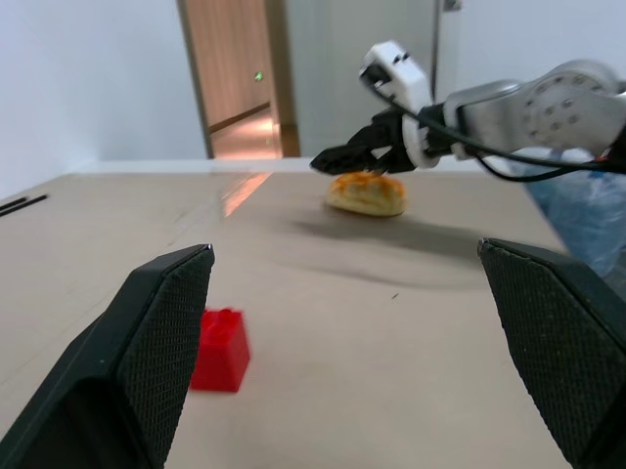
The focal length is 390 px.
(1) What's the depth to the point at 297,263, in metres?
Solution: Close to 0.351 m.
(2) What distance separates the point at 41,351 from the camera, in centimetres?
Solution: 27.3 cm or so.
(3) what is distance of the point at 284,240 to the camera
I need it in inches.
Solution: The point at 284,240 sits about 15.5 in away.
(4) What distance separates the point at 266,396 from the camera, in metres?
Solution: The depth is 0.221 m.
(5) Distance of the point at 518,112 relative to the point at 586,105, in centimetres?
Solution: About 4.2 cm apart.
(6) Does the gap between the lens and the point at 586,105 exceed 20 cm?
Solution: Yep
